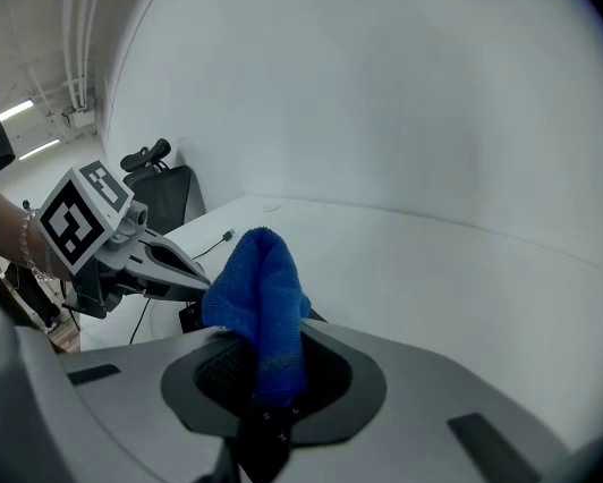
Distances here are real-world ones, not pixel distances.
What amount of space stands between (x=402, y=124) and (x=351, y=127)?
11.2 cm

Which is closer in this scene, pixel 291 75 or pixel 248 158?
pixel 291 75

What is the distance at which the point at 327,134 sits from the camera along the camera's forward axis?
37.9cm

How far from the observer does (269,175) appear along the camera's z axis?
1.710ft

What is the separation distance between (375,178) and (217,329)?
1.388ft

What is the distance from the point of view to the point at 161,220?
74.2 centimetres

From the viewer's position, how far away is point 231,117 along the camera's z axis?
1.523 feet

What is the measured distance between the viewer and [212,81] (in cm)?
41.2

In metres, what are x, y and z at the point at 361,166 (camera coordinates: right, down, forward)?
(0.146, -0.178, 0.384)

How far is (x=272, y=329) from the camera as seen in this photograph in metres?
0.081

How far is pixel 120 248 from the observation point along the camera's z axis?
11.9 centimetres

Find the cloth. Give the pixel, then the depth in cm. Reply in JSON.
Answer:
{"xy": [257, 291], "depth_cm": 9.3}

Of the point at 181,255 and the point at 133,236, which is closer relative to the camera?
the point at 133,236

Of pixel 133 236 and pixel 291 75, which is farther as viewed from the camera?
pixel 291 75

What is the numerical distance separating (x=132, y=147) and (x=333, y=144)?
1746 millimetres

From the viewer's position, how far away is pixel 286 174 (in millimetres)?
492

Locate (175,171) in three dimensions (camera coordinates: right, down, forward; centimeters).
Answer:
(-63.5, -35.1, 68.7)

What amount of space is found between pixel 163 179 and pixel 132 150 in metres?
0.926
